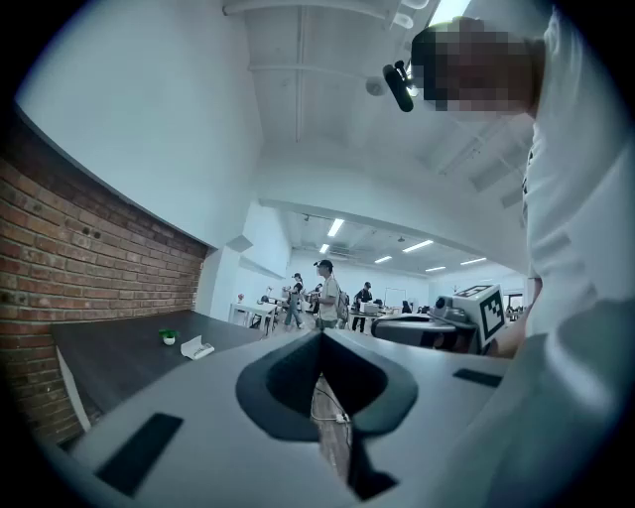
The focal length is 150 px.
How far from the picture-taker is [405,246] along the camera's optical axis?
171.15 inches

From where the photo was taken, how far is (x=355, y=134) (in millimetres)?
1720

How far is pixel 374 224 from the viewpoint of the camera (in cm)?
185.1

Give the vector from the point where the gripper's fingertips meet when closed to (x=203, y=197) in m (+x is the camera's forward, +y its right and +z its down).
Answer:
(0.886, -0.920, -0.500)

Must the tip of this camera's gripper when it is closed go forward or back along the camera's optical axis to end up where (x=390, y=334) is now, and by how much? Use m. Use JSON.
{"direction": "forward", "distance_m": 0.033}

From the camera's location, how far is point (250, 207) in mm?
1499

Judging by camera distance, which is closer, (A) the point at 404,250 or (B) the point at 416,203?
(B) the point at 416,203

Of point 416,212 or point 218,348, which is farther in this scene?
point 416,212

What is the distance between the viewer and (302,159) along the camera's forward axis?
1787 mm

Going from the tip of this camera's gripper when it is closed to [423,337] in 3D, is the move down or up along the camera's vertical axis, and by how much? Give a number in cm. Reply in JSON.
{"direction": "down", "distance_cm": 3.9}

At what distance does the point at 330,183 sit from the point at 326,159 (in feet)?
1.32

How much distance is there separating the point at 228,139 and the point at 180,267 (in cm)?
121.1

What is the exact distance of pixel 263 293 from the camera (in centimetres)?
372.1

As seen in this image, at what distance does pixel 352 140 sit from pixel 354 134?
0.354ft

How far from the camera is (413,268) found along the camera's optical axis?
15.123ft

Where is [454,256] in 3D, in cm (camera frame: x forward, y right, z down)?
(405.6, 465.5, 10.4)

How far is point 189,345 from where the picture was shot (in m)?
0.53

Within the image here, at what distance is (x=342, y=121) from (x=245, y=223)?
175.9 centimetres

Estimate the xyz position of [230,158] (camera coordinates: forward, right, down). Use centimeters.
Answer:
(118.5, -83.7, -91.8)

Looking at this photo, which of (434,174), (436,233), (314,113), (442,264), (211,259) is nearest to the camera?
(211,259)

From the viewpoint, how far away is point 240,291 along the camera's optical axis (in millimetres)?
2366

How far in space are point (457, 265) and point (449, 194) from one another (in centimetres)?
373.6

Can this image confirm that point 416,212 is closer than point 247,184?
No

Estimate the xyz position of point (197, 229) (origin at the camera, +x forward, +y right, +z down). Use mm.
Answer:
(1010, -959, -191)

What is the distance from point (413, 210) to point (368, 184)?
0.72 m

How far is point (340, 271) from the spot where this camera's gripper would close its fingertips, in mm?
4823

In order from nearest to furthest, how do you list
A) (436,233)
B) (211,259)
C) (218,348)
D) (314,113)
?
(218,348) → (211,259) → (314,113) → (436,233)
